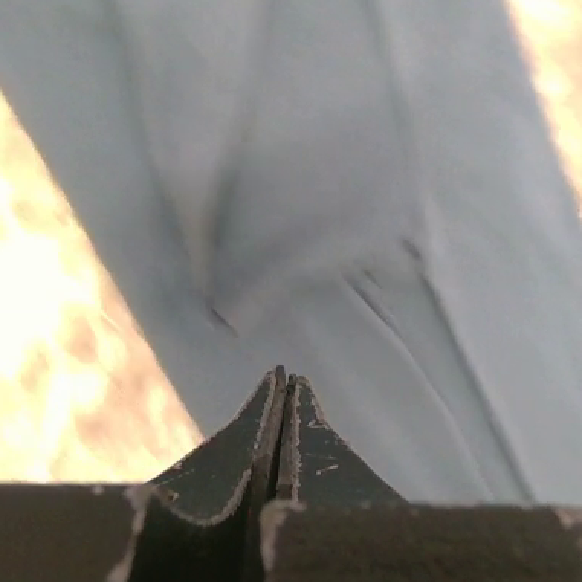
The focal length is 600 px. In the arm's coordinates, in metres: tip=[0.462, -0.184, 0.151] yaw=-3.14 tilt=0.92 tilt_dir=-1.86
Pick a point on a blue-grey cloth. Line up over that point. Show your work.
Blue-grey cloth: at (292, 138)
Going straight down, the gripper lands at: (196, 351)
Gap right in the image ≈ 0.043 m
Gap up in the image ≈ 0.102 m
Image right, in the arm's axes = (cos(yaw), sin(yaw)) = (cos(-3.14), sin(-3.14)) = (-1.000, -0.002)
Image up, in the arm's axes = (-sin(yaw), cos(yaw)) = (0.002, -1.000)
Move = gap right × image right + gap up × image up = 0.043 × (-1.000, -0.002) + 0.102 × (0.002, -1.000) = (-0.043, -0.102) m
New position = tip + move = (0.462, -0.184) + (-0.043, -0.102) = (0.419, -0.286) m
Distance to move = √((-0.043)² + (-0.102)²) = 0.111 m
Lined up before moving (within 0.02 m)? 0.111 ≥ 0.02, so no
